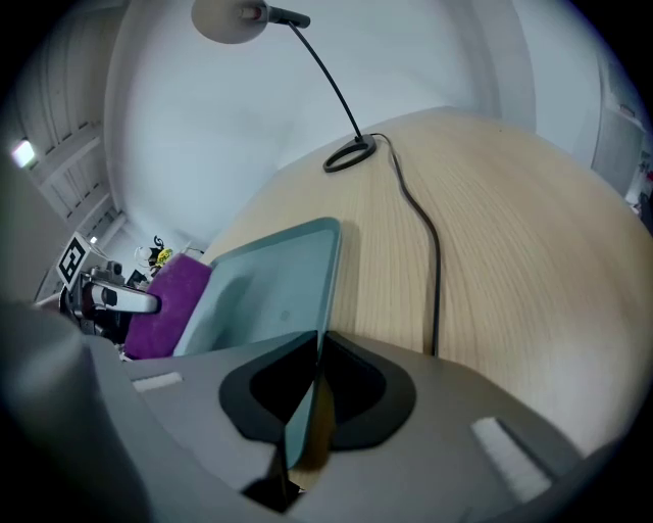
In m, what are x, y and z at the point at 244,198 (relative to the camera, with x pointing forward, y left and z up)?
(1.062, 0.643, 0.457)

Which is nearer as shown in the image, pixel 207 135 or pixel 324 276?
pixel 324 276

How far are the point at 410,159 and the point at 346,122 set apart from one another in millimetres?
591

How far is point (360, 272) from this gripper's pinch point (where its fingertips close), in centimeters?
6.1

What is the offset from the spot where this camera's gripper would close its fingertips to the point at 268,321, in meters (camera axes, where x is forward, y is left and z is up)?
(0.042, 0.054, -0.013)

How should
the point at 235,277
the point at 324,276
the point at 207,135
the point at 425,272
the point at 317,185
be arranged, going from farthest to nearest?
the point at 207,135 > the point at 317,185 > the point at 235,277 > the point at 324,276 > the point at 425,272

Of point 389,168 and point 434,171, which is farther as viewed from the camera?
point 389,168

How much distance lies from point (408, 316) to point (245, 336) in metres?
0.161

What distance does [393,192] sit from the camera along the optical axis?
183 millimetres

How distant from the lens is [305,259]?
0.575ft

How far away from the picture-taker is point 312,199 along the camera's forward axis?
0.281m

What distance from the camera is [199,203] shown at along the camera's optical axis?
3.776ft

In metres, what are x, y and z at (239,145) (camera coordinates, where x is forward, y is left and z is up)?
(0.735, 0.536, 0.681)

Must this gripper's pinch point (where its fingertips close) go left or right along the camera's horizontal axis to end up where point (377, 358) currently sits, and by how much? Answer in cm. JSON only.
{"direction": "right", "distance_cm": 3.2}

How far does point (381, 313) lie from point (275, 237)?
17.7cm

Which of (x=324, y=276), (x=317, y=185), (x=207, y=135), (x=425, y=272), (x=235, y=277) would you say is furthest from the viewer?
(x=207, y=135)

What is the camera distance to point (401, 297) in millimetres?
102

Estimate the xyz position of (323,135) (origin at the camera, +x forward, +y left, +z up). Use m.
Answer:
(0.653, 0.019, 0.614)

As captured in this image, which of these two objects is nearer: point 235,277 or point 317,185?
point 235,277

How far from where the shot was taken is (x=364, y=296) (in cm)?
11.7

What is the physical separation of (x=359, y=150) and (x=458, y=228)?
0.357m

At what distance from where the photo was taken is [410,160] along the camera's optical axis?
0.213 m

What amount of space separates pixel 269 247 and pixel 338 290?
5.47 inches

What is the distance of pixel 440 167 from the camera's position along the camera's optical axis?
0.171 meters

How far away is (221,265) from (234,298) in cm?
12.2

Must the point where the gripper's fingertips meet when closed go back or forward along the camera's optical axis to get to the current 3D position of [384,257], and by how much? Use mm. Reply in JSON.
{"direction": "forward", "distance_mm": 25}

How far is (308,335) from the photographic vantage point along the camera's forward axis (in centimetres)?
9.8
